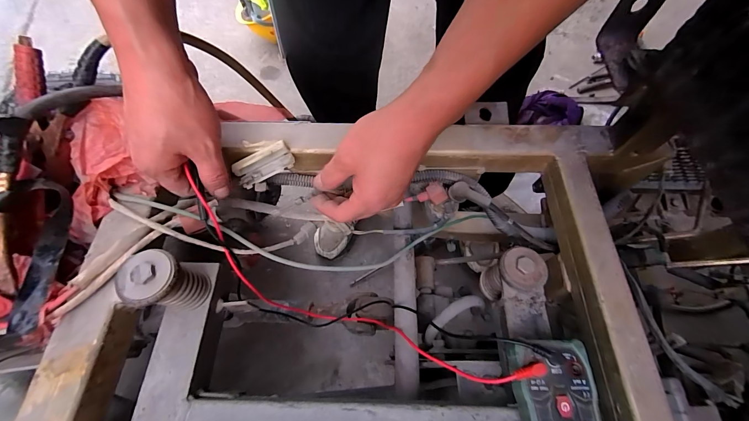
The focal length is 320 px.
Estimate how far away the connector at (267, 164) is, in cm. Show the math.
Opposite edges: (235, 175), (289, 148)
True size ~ 6.2 cm
Apparent size = sqrt((289 - 235)**2 + (175 - 148)**2) = 60 px
Distance = focal length * true size / apparent size = 320 * 6.2 / 60 = 33.1 cm
